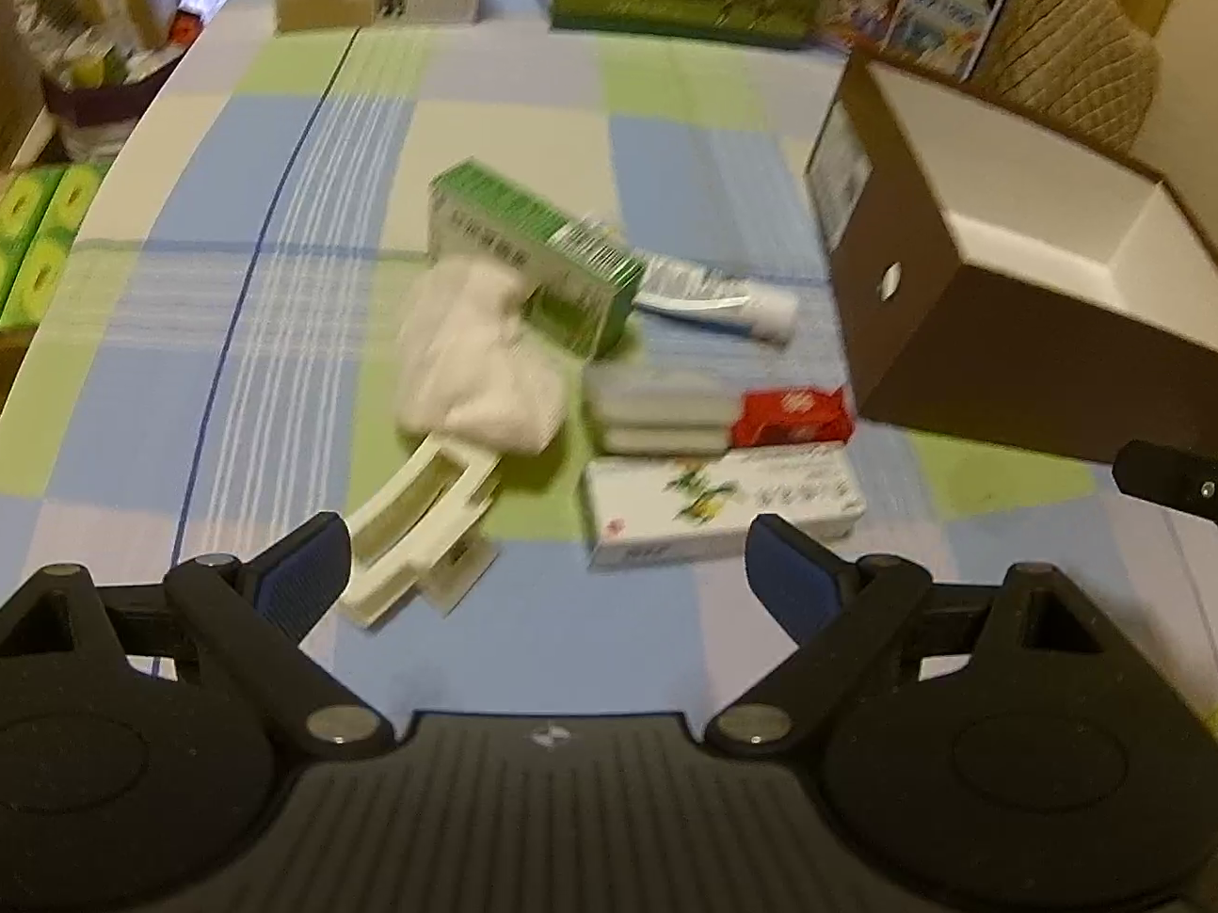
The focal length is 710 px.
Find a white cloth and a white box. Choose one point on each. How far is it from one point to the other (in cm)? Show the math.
White cloth: at (472, 379), depth ≈ 28.1 cm
White box: at (655, 511), depth ≈ 28.0 cm
Difference across the image ≈ 9.1 cm
Depth difference = 28.1 − 28.0 = 0.1 cm
Total distance = √(difference across the image² + depth difference²) = √(9.1² + 0.1²) = 9.1 cm
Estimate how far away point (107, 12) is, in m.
0.83
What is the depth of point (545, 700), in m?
0.25
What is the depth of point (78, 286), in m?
0.34
